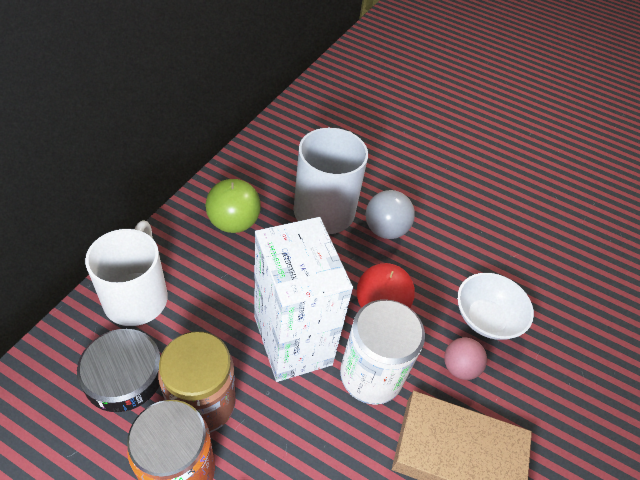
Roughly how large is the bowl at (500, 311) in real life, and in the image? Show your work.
Real size ≈ 9.3 cm
Edge pixels: (467, 278), (522, 333)
Apparent size = √((522 − 467)² + (333 − 278)²) = 78 px
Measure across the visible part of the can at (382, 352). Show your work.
Real size ≈ 6.9 cm
Edge pixels: (349, 336), (411, 367)
Apparent size = √((411 − 349)² + (367 − 336)²) = 69 px
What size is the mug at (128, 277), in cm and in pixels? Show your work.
Real size ≈ 11.3 cm
Edge pixels: (113, 231), (144, 323)
Apparent size = √((144 − 113)² + (323 − 231)²) = 97 px
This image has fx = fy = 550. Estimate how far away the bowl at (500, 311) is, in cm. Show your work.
Depth = focal length × real size ÷ apparent size = 550 × 9.3 ÷ 78 = 65.6 cm
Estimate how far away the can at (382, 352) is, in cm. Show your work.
Depth = focal length × real size ÷ apparent size = 550 × 6.9 ÷ 69 = 55.0 cm
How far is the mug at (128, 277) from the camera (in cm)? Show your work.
Depth = focal length × real size ÷ apparent size = 550 × 11.3 ÷ 97 = 64.1 cm
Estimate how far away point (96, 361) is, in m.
0.586
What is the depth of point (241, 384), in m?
0.622
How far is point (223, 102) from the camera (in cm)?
124.2
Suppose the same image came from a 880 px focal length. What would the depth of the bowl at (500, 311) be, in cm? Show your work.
Depth = focal length × real size ÷ apparent size = 880 × 9.3 ÷ 78 = 104.9 cm
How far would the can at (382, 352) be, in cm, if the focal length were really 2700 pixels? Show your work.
Depth = focal length × real size ÷ apparent size = 2700 × 6.9 ÷ 69 = 270.0 cm
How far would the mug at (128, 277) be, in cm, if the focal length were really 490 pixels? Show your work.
Depth = focal length × real size ÷ apparent size = 490 × 11.3 ÷ 97 = 57.1 cm
